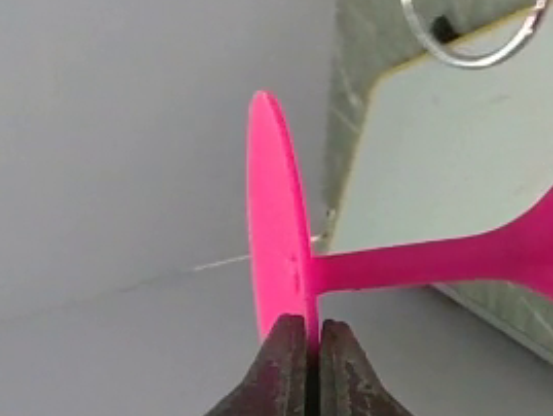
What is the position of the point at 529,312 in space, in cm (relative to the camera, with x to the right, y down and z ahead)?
(21.8, 8.9, 68.1)

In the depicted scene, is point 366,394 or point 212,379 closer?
point 366,394

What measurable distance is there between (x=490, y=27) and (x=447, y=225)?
0.560 feet

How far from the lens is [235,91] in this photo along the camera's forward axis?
2.669 feet

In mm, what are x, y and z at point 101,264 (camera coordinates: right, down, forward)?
(-171, 56, 802)

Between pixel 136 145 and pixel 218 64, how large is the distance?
0.111m

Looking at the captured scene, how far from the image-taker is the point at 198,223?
0.848 meters

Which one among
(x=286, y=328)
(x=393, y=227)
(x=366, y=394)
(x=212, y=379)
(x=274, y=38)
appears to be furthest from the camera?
(x=274, y=38)

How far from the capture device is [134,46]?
2.430 ft

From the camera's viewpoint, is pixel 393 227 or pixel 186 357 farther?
pixel 186 357

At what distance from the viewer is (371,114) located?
746 mm

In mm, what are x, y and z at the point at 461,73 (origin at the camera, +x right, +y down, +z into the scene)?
(148, -108, 640)

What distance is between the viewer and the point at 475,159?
0.576 meters

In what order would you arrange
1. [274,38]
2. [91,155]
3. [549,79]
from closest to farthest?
1. [549,79]
2. [91,155]
3. [274,38]

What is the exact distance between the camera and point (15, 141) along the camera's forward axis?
2.337 feet

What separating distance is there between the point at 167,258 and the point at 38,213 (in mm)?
149

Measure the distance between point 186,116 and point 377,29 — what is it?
0.670 ft

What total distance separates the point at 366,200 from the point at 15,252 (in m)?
0.324

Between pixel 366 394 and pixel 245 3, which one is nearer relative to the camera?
pixel 366 394

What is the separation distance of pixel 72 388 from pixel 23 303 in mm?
140

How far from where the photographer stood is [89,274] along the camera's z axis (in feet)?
2.624

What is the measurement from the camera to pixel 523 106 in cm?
55.4

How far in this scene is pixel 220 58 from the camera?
0.791 m
